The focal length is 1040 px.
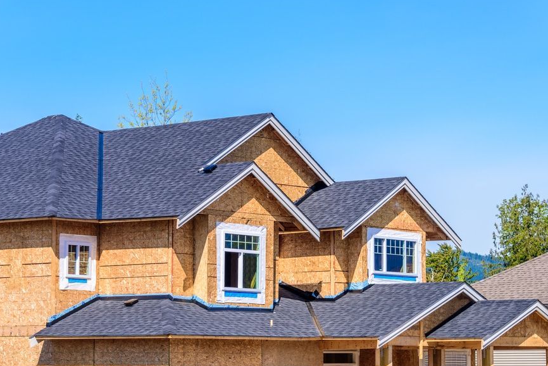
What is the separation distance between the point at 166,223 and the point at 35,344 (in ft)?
16.0

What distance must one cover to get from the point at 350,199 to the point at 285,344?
21.7 ft

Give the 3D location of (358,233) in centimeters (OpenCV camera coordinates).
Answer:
(272, 162, 3347)

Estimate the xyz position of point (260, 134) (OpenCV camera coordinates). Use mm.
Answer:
(-451, -1605, 34400)

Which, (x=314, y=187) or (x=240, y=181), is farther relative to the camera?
(x=314, y=187)

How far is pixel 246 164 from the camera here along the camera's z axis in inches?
1187

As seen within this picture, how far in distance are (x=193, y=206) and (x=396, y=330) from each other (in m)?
6.59

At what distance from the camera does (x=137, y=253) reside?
1171 inches

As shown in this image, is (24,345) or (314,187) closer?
(24,345)

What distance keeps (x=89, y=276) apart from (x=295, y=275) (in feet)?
23.9

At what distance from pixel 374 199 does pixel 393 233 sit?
156 centimetres

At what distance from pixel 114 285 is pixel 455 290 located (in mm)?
10210

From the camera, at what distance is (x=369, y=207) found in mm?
33153

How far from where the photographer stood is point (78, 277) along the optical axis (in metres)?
29.6

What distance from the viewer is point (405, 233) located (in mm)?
34874

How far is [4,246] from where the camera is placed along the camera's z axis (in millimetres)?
30107

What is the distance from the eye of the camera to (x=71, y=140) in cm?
3445

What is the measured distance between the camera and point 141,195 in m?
30.8

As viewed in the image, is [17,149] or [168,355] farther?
[17,149]

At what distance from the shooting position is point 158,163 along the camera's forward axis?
33131 millimetres

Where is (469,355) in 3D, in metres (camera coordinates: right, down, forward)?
(6.60, 5.83, 35.11)
